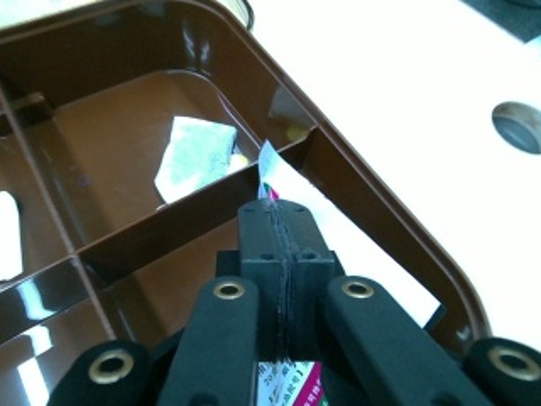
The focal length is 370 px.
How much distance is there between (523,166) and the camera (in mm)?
268

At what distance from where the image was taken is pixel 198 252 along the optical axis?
197 millimetres

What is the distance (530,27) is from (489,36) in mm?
1549

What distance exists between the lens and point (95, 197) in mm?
202

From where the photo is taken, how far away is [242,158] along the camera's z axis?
0.23 meters

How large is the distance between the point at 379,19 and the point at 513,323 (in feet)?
0.83

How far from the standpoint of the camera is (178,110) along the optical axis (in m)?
0.24

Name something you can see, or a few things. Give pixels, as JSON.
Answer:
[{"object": "thin white packet", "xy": [269, 168]}]

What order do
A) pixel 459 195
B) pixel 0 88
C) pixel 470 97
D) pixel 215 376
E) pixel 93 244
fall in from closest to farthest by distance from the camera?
pixel 215 376 < pixel 93 244 < pixel 0 88 < pixel 459 195 < pixel 470 97

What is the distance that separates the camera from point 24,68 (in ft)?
0.63

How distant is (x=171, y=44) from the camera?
0.24 metres

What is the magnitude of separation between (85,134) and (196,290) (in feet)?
0.40

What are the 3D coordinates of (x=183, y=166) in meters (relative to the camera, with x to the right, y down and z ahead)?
(-0.051, -0.021, 0.211)

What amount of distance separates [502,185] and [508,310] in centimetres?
8.6

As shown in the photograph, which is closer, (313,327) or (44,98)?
(313,327)

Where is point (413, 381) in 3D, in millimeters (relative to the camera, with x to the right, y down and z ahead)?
(19, 24, 50)

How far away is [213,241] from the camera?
7.94 inches

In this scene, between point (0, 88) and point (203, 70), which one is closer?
point (0, 88)
